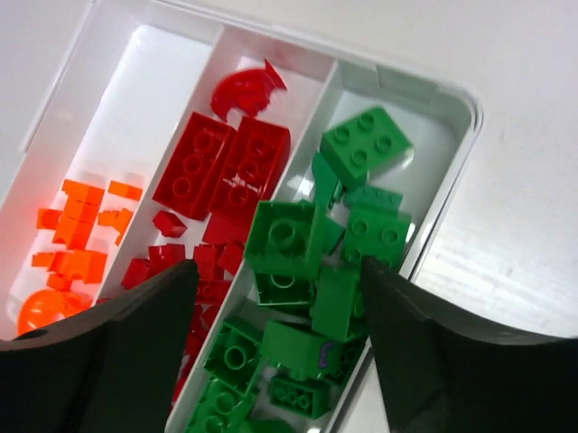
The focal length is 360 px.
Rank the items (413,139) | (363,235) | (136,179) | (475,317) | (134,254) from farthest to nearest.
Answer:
(136,179)
(134,254)
(413,139)
(363,235)
(475,317)

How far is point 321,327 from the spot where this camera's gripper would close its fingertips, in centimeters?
4.4

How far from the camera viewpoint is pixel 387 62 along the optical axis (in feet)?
0.608

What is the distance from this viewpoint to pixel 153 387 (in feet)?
0.336

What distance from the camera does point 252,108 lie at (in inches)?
9.14

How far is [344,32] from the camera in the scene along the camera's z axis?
0.798 feet

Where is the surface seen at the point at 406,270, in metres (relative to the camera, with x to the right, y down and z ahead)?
(0.055, 0.024, 0.170)

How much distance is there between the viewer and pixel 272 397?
208mm

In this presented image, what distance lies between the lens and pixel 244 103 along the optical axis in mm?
230

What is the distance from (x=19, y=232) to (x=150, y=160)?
116mm

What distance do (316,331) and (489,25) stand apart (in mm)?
214

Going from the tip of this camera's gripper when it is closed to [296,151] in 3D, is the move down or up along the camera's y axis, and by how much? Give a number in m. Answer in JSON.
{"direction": "up", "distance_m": 0.057}

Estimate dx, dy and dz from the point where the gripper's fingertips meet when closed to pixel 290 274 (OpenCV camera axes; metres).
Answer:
(0.005, 0.008, 0.027)

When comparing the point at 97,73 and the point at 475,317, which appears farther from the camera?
the point at 97,73

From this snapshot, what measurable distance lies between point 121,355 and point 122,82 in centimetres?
25.6

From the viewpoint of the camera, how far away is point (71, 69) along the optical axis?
25.1cm

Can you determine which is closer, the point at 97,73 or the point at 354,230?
the point at 354,230

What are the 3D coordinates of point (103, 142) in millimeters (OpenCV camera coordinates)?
(-146, -59, 275)

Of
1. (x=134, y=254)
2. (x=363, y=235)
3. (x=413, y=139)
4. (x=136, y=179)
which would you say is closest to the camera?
(x=363, y=235)

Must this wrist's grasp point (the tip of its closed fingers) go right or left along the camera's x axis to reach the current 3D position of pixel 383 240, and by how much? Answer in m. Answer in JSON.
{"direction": "right", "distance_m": 0.052}

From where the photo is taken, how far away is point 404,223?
181 millimetres

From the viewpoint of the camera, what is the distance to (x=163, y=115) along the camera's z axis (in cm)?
26.4

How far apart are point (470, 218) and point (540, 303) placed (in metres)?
0.059

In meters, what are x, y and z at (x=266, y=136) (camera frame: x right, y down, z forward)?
(-0.014, -0.050, 0.216)

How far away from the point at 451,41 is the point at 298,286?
0.182 meters

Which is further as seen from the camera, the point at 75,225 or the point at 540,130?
the point at 75,225

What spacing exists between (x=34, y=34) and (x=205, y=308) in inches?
11.59
